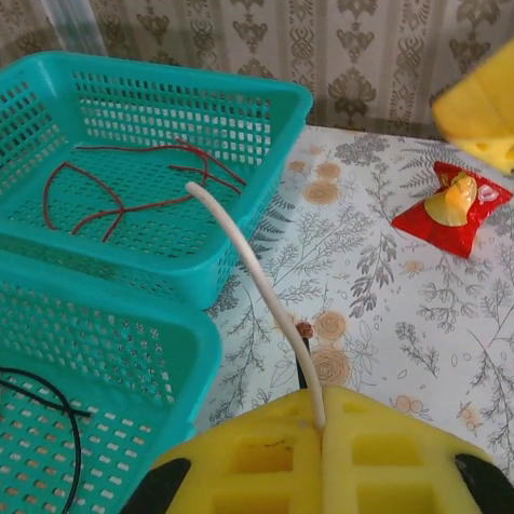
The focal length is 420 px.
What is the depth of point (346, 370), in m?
0.335
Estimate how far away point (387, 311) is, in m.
0.372
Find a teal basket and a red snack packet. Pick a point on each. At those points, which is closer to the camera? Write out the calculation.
Teal basket: at (53, 104), depth ≈ 50.2 cm
Red snack packet: at (468, 198), depth ≈ 41.5 cm
Comparison: 41.5 < 50.2
Closer to the camera: red snack packet
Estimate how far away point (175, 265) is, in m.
0.271
